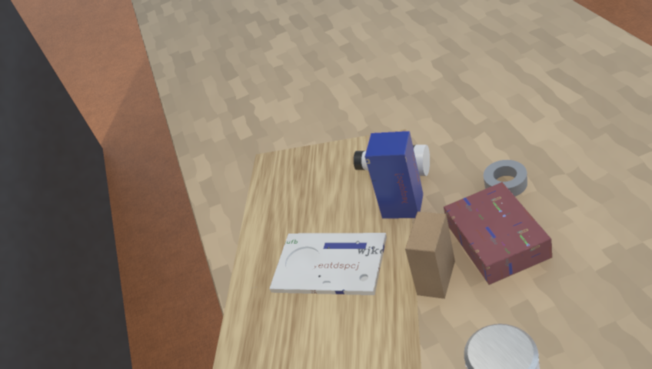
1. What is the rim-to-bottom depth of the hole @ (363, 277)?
0.5 cm
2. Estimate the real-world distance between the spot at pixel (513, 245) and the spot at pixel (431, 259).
11.0 cm
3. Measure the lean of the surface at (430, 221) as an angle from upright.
90 degrees
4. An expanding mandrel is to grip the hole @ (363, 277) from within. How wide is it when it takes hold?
1.2 cm
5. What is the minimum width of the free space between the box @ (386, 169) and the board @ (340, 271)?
3.4 cm
